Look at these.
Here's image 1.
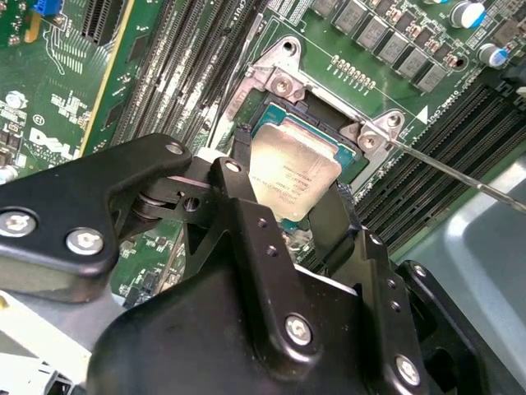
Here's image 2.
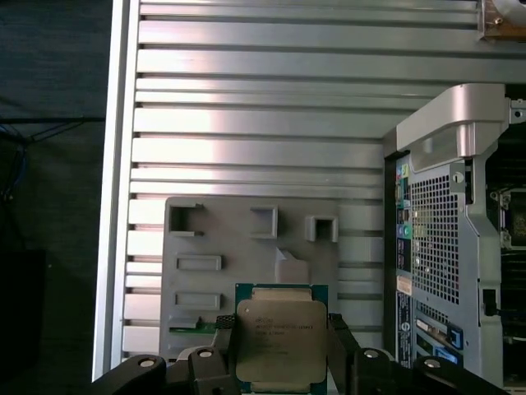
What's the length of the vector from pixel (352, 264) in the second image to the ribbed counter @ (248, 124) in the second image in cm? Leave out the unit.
22.3

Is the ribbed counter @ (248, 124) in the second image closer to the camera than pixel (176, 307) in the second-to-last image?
no

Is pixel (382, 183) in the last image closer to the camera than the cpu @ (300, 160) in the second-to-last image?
no

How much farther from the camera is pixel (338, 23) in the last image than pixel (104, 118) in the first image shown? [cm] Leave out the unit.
30.7

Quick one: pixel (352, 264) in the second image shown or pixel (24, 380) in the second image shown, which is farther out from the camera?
pixel (24, 380) in the second image shown

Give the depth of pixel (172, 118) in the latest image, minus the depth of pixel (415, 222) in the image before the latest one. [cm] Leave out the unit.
25.1

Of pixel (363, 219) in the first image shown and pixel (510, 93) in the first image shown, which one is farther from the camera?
pixel (363, 219) in the first image shown

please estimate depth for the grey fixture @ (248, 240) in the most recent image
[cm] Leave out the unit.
40.7

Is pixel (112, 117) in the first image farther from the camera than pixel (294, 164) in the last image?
no

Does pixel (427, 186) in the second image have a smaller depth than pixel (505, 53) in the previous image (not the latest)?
no

